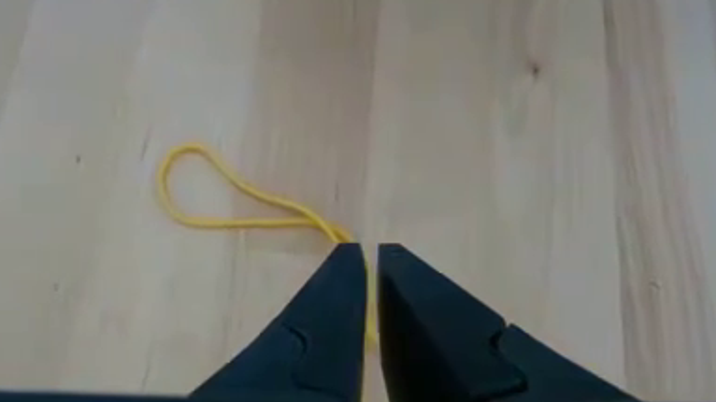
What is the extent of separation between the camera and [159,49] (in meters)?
0.233

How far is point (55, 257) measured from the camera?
8.06 inches

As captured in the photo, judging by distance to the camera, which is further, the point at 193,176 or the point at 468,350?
the point at 193,176

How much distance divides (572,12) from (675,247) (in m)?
0.103

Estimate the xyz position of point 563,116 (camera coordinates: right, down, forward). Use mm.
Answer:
(80, -33, 245)

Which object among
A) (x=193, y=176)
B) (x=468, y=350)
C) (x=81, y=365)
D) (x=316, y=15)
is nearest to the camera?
(x=468, y=350)

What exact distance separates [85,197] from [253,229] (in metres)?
0.063

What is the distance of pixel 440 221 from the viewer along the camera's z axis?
0.743 feet

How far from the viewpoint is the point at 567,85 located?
25.0 cm

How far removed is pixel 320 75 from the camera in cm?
23.8

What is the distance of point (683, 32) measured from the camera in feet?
0.867

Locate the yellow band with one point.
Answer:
(236, 206)

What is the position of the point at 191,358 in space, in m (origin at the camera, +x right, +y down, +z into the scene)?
(-0.056, 0.053, 0.202)

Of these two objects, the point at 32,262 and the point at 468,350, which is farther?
the point at 32,262

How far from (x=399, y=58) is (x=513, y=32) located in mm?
50

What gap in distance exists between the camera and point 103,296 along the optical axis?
0.203 meters

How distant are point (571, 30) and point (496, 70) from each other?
3.9 cm

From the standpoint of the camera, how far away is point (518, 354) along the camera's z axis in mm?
69
